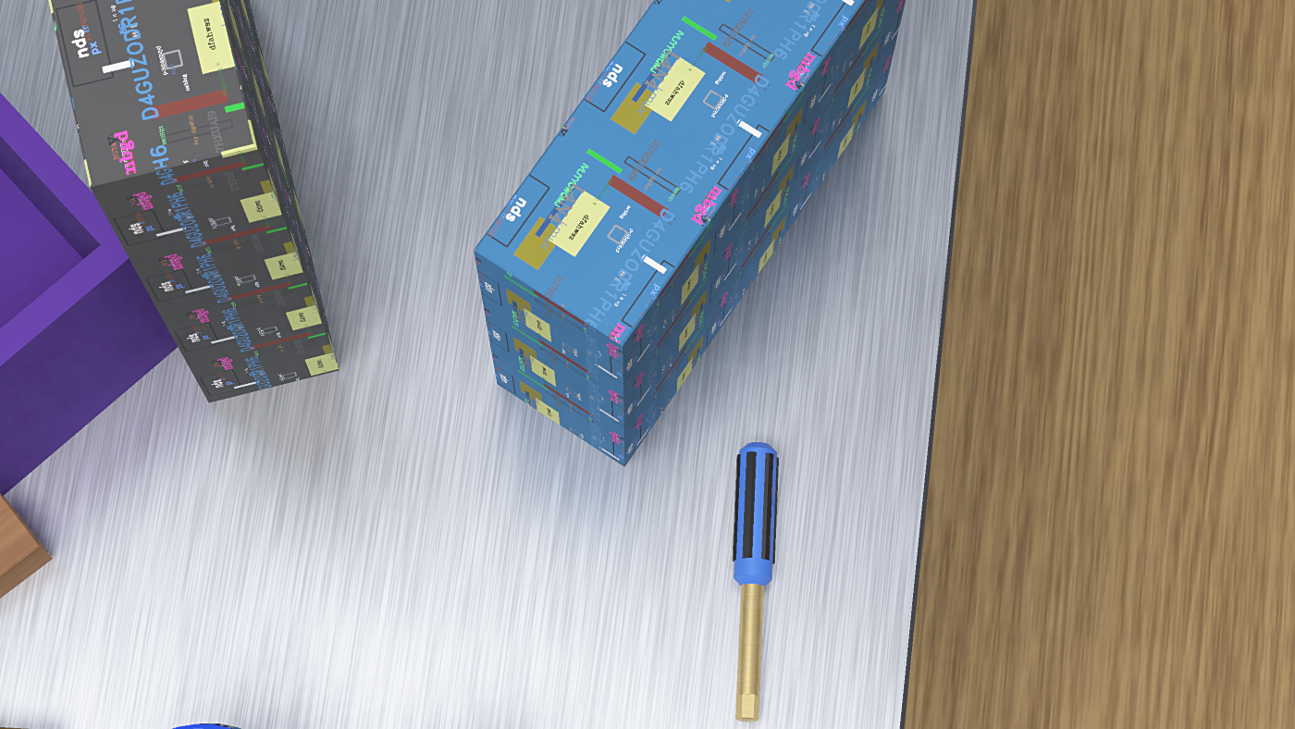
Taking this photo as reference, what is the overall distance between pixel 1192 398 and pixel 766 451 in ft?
3.251

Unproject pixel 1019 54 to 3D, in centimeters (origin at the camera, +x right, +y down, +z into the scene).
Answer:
(28.5, -23.7, 216.6)

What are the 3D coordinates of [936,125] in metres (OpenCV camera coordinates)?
(0.125, -0.103, 1.222)

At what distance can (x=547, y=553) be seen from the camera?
1.169 metres

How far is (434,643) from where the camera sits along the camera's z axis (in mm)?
1159

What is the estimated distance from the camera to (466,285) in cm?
120.1

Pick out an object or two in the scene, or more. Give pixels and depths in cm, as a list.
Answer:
- screwdriver (753, 563): 115.2 cm

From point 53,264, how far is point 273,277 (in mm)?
182

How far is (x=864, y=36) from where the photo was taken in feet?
3.583

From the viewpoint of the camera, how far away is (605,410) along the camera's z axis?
1.110 m

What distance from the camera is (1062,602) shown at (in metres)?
2.048

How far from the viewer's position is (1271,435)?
6.835 ft

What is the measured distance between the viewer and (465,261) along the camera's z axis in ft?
3.951

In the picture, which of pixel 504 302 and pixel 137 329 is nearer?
pixel 504 302

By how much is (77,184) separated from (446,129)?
0.628 ft

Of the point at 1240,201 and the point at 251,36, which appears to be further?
the point at 1240,201

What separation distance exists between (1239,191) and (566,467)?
3.557 ft

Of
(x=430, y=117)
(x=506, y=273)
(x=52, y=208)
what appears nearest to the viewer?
(x=506, y=273)
